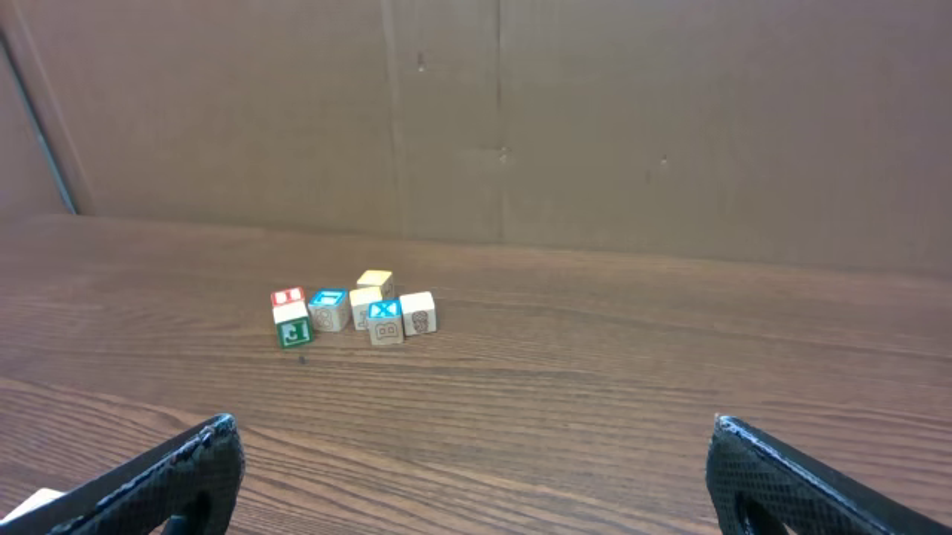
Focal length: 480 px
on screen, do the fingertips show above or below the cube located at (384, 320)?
below
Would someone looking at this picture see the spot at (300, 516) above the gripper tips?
no
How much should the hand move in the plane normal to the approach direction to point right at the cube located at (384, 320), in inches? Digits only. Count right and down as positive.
(-3.2, 6.2)
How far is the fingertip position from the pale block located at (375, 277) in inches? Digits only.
17.0
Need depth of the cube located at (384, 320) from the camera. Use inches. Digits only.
17.3
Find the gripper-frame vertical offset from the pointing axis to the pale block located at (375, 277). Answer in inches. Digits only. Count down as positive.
6.0
